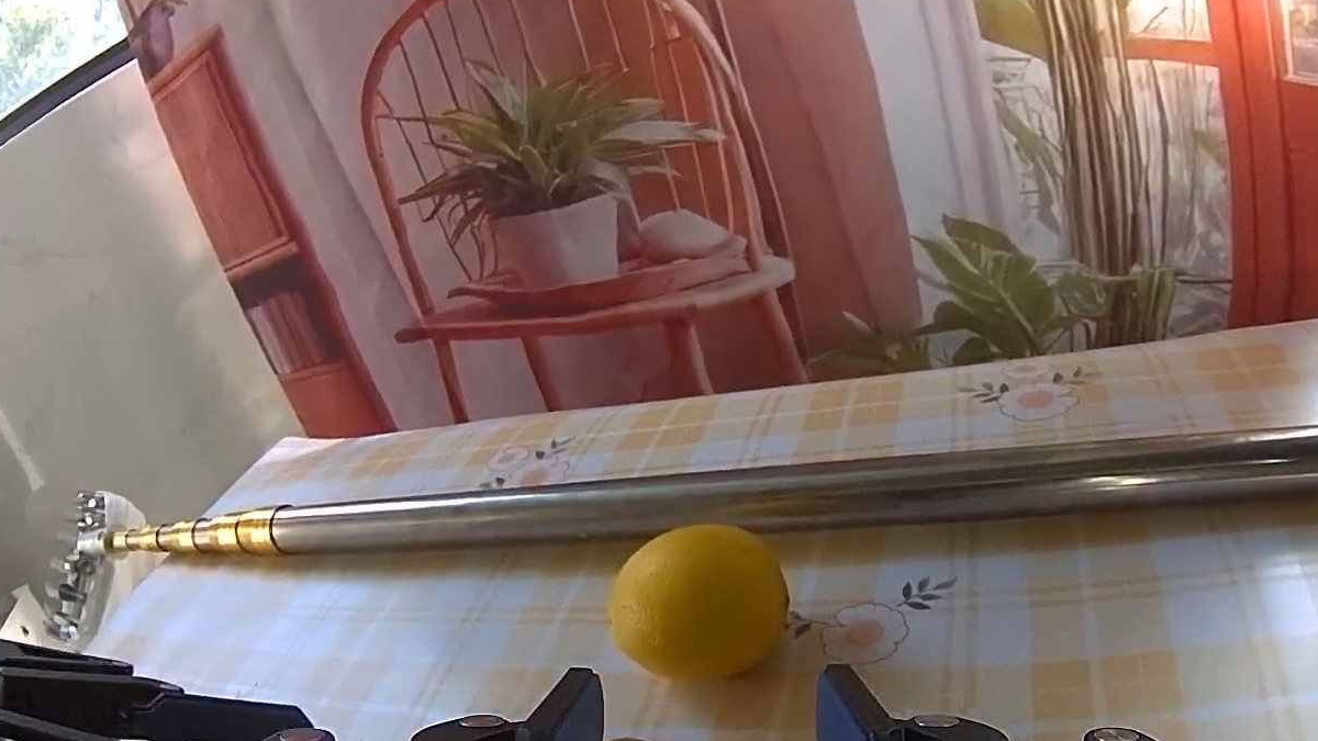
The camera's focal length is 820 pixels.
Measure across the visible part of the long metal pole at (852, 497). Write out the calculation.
Physical size ~ 2.6 cm
Opposite edges: (850, 460), (855, 526)
Apparent size = sqrt((855 - 850)**2 + (526 - 460)**2) = 66 px
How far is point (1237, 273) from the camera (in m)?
0.553
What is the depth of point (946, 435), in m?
0.370
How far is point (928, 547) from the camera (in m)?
0.309
